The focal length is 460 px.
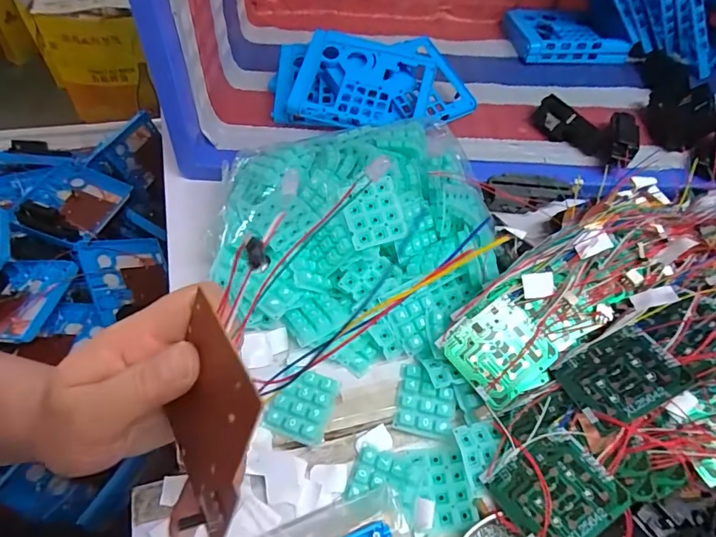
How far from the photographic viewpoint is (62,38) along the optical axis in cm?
127.4

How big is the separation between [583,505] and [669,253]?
8.52 inches

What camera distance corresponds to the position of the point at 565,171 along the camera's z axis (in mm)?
558

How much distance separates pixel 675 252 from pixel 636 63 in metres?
0.495

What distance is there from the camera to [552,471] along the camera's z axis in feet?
1.077

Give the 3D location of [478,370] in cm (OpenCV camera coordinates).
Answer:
(9.9, 8.4, 37.6)

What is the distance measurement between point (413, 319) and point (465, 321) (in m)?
0.046

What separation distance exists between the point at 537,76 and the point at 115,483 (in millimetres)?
830

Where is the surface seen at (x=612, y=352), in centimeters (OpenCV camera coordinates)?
(19.6, 6.5, 35.1)

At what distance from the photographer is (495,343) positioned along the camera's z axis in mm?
379

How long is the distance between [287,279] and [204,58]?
0.949 ft

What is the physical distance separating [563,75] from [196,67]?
55.8 cm

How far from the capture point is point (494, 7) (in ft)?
2.536

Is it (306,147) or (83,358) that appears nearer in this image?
(83,358)

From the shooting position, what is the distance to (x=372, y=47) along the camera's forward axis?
0.572 metres

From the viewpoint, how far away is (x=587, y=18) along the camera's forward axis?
78.0 centimetres

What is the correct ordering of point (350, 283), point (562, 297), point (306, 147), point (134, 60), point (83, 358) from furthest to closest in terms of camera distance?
point (134, 60) → point (306, 147) → point (350, 283) → point (562, 297) → point (83, 358)

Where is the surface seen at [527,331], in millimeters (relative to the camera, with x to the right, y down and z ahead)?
(141, 53, 379)

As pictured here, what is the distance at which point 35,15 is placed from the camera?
4.027 feet

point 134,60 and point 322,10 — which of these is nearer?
point 322,10

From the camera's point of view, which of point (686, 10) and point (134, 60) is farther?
point (134, 60)

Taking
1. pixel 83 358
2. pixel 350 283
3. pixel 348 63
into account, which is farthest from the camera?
pixel 348 63

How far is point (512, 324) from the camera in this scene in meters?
0.381
